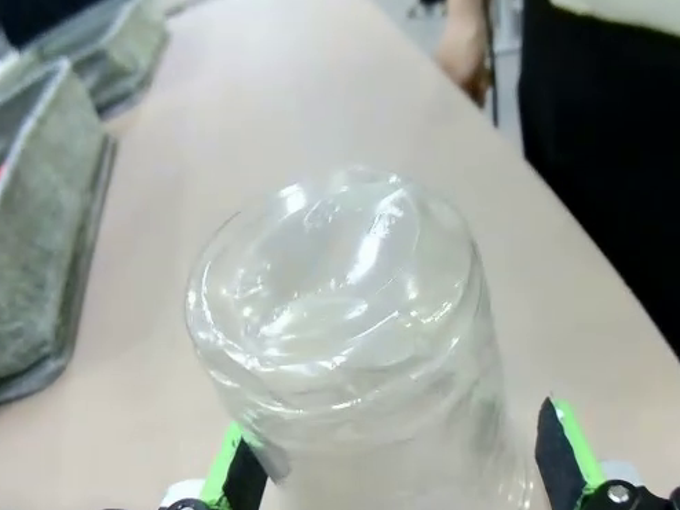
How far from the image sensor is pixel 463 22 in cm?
44.5

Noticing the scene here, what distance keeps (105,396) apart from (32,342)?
0.053 meters

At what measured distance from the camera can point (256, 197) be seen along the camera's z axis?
30.7 cm

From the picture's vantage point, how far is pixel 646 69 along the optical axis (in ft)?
0.763

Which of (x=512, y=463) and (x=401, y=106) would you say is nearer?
(x=512, y=463)

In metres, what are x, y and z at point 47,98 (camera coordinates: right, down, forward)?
(-0.210, -0.115, 0.308)

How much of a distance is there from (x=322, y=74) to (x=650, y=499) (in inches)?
15.87

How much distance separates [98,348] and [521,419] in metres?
0.211

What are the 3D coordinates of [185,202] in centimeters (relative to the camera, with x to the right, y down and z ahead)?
(-10.3, -3.5, 32.4)

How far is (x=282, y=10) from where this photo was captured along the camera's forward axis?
0.626 meters

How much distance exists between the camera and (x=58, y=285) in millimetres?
262

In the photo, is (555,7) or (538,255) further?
(555,7)

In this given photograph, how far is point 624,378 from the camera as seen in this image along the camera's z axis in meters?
0.165

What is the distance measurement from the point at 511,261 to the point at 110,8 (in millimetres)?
718

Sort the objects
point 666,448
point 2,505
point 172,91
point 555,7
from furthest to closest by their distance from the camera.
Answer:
1. point 172,91
2. point 555,7
3. point 2,505
4. point 666,448

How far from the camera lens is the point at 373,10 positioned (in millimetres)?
535

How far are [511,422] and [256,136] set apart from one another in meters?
0.276

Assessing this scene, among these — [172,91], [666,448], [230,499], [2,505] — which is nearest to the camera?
[230,499]

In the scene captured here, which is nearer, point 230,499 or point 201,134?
point 230,499

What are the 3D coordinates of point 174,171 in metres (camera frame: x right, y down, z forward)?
(-0.124, -0.064, 0.362)

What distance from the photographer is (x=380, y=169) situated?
29.5 cm

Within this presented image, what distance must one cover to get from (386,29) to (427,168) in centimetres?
26.2

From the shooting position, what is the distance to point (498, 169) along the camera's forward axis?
0.886 feet
